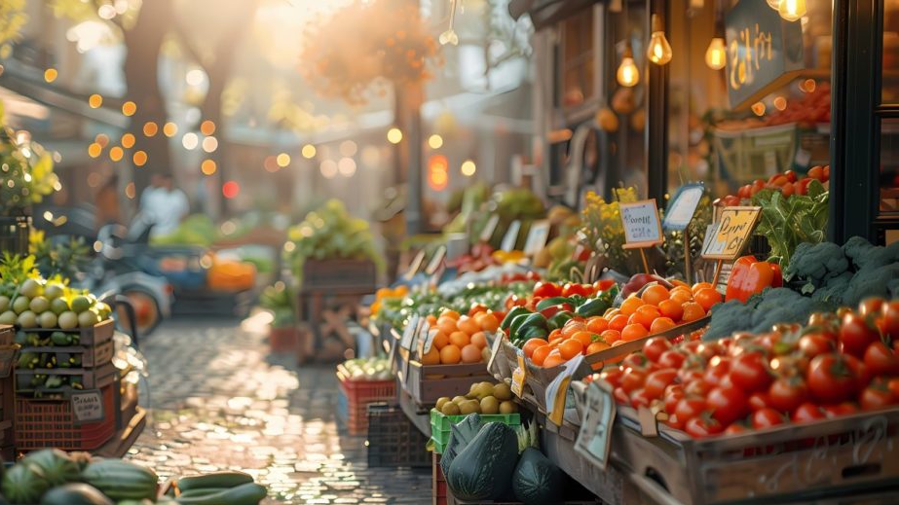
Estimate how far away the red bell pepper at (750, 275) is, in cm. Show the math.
Edges: (726, 281), (782, 281)
Physical span: about 27.7 cm
Span in the image = 782 - 726 = 56 px
Focal length: about 1060 px
Depth = focal length * physical span / span in the image = 1060 * 27.7 / 56 = 524.3 cm
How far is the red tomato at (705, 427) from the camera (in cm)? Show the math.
Edges: (684, 428), (722, 428)
Physical span: about 12.4 cm
Span in the image = 722 - 684 = 38 px
Depth = focal length * physical span / span in the image = 1060 * 12.4 / 38 = 345.9 cm
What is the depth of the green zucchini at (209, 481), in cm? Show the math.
Edges: (175, 484), (253, 477)
Physical span: about 31.4 cm
Span in the image = sqrt((253 - 175)^2 + (484 - 477)^2) = 78 px
Depth = focal length * physical span / span in the image = 1060 * 31.4 / 78 = 426.7 cm
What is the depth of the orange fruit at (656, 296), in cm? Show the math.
Edges: (641, 295), (669, 295)
Physical span: about 15.2 cm
Span in the image = 669 - 641 = 28 px
Depth = focal length * physical span / span in the image = 1060 * 15.2 / 28 = 575.4 cm
